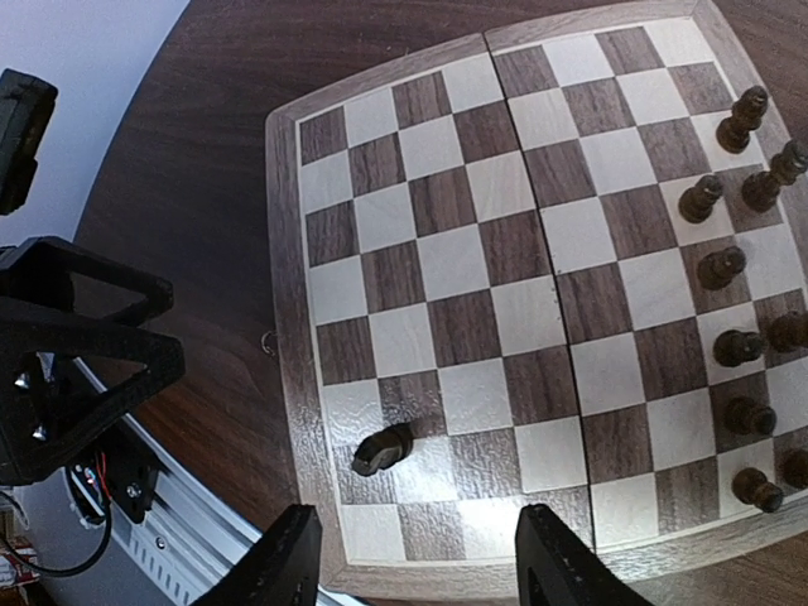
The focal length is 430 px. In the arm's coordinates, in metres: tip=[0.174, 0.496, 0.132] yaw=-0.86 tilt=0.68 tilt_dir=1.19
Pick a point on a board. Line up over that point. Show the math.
Board: at (505, 254)
Where the gripper would land: (490, 458)
Offset right in the image: about 0.010 m
Offset up in the image: about 0.089 m
Image right, in the arm's axes = (cos(yaw), sin(yaw)) = (cos(-0.86), sin(-0.86)) = (0.652, -0.758)
Image up, in the arm's axes = (-sin(yaw), cos(yaw)) = (0.758, 0.652)
Move = offset right * image right + offset up * image up = 0.010 * (0.652, -0.758) + 0.089 * (0.758, 0.652) = (0.074, 0.050) m
Target = tip + move = (0.174, 0.496) + (0.074, 0.050) = (0.248, 0.546) m
Distance to move = sqrt(0.074^2 + 0.050^2) = 0.089 m
Lined up to begin with (within 0.02 m)? 0.089 >= 0.02, so no
